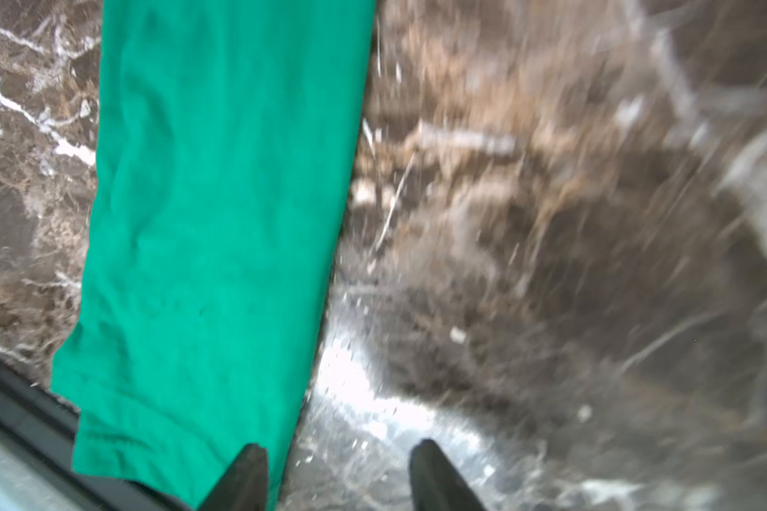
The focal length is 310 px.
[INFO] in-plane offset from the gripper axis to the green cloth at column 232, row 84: left: 6.0 cm, up: 10.0 cm
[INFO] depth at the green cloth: 17.3 cm
